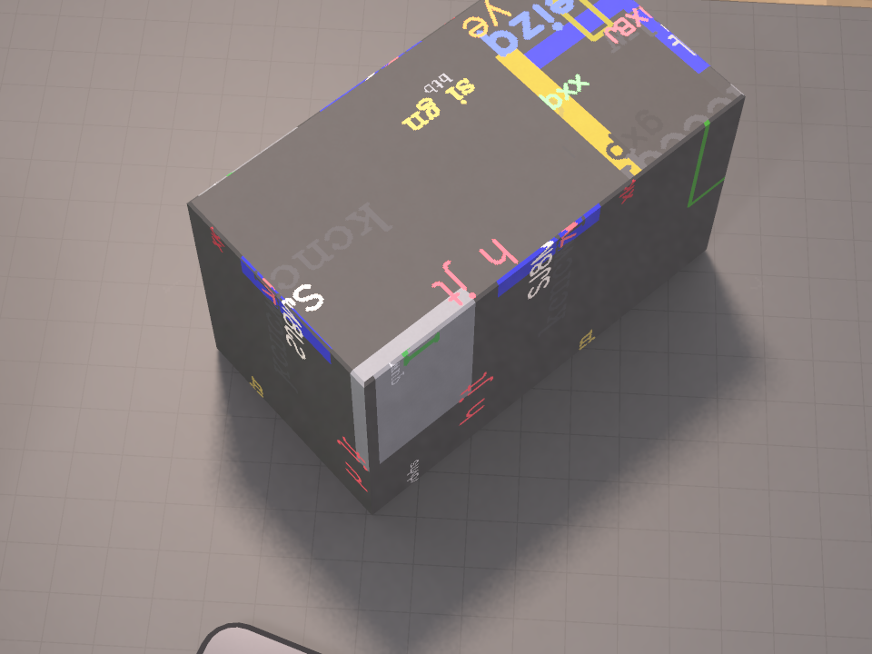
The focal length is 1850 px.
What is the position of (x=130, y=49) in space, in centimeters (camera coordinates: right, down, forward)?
(-9.3, -8.4, 56.3)

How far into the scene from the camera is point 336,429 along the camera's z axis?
1.523ft

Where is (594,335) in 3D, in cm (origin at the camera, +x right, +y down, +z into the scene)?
(4.4, 0.2, 51.2)

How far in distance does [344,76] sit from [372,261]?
5.27 inches

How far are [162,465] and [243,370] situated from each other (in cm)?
3.4

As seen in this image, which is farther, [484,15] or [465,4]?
[465,4]

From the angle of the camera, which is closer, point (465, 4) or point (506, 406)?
point (506, 406)

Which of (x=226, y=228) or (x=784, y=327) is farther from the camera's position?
(x=784, y=327)

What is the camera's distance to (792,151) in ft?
1.791

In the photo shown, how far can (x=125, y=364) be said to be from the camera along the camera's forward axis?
1.674ft

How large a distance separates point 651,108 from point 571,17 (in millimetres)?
34

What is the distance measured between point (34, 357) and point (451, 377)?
0.127 metres

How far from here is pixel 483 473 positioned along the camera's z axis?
1.624 feet

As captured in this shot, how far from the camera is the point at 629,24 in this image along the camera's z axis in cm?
47.4

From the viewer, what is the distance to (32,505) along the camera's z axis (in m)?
0.490

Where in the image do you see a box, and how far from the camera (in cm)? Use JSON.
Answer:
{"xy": [462, 226], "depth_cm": 44.4}

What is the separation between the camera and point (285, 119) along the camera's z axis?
551 mm

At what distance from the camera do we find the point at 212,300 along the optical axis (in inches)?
19.07
